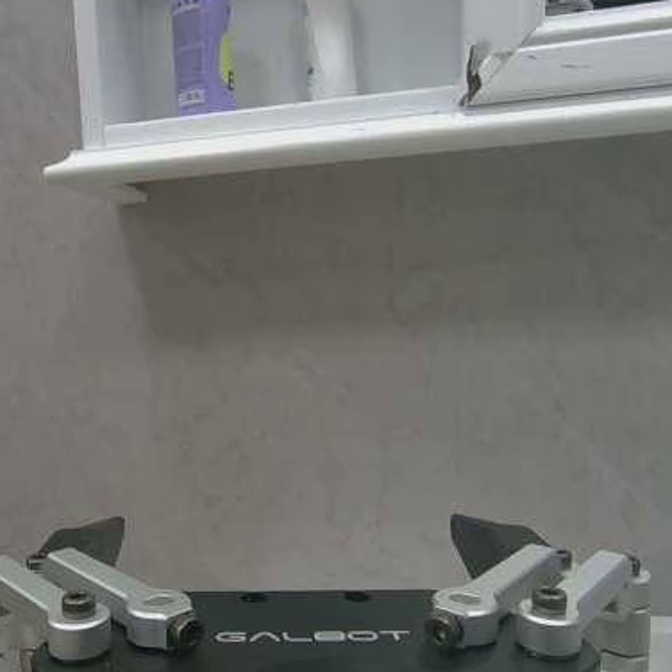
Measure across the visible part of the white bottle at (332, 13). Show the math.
Real span ≈ 3.3 cm
Edge pixels: (306, 15), (351, 12)
Span in pixels = √((351 - 306)² + (15 - 12)²) = 45 px
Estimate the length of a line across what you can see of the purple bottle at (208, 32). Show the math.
Real span ≈ 3.9 cm
Edge pixels: (174, 34), (228, 31)
Span in pixels = √((228 - 174)² + (34 - 31)²) = 54 px
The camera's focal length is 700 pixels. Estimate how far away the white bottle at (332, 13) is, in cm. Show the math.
Distance = focal length · real span / span in pixels = 700 · 3.3 / 45 = 51.3 cm
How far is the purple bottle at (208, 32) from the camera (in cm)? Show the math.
Distance = focal length · real span / span in pixels = 700 · 3.9 / 54 = 50.6 cm
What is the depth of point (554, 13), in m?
0.449
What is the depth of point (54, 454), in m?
0.649
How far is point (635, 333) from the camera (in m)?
0.533
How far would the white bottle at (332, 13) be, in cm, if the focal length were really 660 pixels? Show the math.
Distance = focal length · real span / span in pixels = 660 · 3.3 / 45 = 48.4 cm
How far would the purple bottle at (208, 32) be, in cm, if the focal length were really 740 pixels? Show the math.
Distance = focal length · real span / span in pixels = 740 · 3.9 / 54 = 53.4 cm
